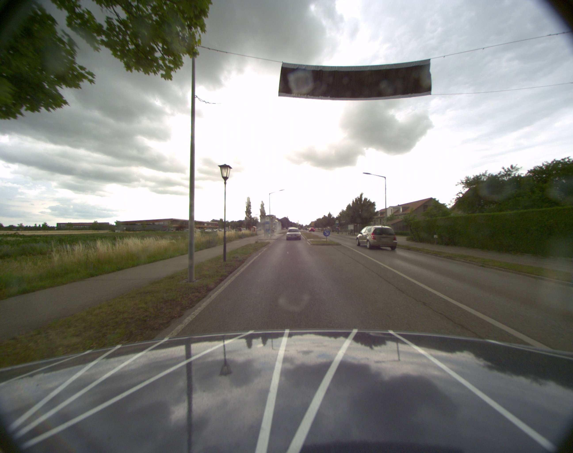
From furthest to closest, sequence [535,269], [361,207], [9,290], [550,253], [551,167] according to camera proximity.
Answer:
[361,207] → [551,167] → [550,253] → [535,269] → [9,290]

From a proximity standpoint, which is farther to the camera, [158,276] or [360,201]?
[360,201]

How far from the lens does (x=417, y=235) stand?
17529mm

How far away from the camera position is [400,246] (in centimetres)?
1162

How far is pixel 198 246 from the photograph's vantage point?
16.4 m

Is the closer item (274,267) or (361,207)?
(274,267)

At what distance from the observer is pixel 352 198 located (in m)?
34.2

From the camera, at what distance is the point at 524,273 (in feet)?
21.4

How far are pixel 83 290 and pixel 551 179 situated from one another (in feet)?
88.8

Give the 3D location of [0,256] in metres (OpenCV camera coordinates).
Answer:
(-18.69, 1.80, 13.12)

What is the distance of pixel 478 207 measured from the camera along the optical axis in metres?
17.5

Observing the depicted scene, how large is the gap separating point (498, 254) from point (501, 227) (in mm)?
1585

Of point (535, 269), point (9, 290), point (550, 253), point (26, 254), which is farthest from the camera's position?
point (26, 254)

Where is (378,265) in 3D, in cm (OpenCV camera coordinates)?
(370, 149, 821)

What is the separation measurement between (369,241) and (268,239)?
48.6 feet

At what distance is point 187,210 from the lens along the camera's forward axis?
5657 mm

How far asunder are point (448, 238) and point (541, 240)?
5.52 metres

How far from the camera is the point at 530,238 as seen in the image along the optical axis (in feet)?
29.4

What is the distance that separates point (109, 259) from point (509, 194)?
81.1ft

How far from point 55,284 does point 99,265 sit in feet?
5.76

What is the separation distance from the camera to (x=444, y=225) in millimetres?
14114

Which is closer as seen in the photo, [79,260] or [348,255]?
[79,260]

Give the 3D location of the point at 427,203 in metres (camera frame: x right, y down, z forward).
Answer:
(40.31, -7.32, 58.04)
